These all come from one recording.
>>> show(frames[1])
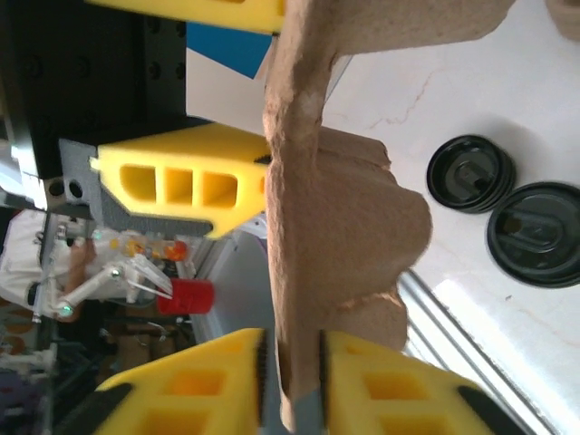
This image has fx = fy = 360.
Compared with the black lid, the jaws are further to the left in the image.
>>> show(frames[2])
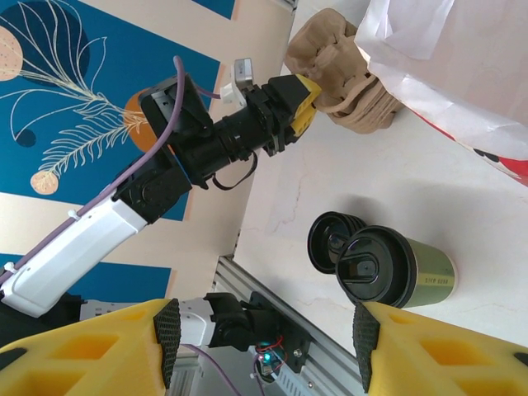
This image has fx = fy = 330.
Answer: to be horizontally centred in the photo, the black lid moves left.
